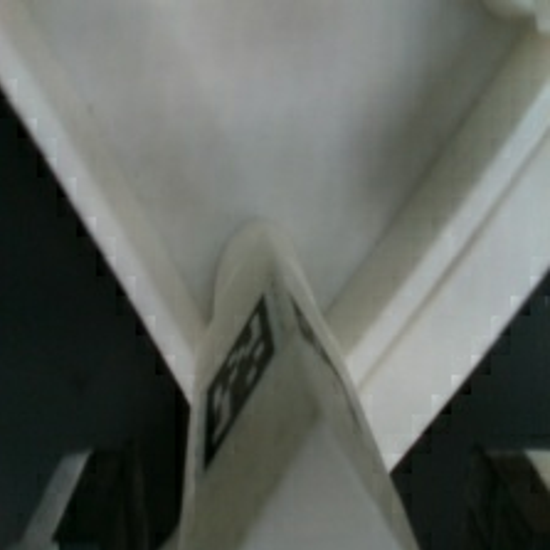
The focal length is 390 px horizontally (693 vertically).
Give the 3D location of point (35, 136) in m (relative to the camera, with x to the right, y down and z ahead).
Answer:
(-0.063, -0.020, 0.103)

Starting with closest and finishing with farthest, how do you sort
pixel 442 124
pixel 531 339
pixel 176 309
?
1. pixel 176 309
2. pixel 442 124
3. pixel 531 339

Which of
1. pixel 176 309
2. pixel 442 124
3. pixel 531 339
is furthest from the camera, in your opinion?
pixel 531 339

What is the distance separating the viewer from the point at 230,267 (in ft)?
0.442

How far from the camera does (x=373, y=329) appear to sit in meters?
0.125

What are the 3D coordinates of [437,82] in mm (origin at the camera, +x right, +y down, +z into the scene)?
(59, -39, 140)

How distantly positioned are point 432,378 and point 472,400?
0.049m

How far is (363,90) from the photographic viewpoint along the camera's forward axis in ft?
0.453

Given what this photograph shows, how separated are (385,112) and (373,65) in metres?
0.010

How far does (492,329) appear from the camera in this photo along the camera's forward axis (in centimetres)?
12.9

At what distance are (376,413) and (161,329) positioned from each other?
0.232 feet

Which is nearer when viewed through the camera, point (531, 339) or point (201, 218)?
point (201, 218)

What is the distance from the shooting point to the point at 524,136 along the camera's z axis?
120 mm

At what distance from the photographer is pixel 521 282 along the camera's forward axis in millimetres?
127

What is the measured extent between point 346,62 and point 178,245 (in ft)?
0.227

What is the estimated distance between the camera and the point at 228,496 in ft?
0.215

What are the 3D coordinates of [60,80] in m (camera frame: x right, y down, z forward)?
(-0.066, -0.034, 0.120)

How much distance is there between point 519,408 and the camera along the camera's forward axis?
0.170 meters

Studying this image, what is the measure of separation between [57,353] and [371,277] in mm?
114

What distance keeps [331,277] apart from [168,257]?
60 millimetres

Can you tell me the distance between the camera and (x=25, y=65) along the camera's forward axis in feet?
0.333

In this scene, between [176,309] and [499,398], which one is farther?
[499,398]
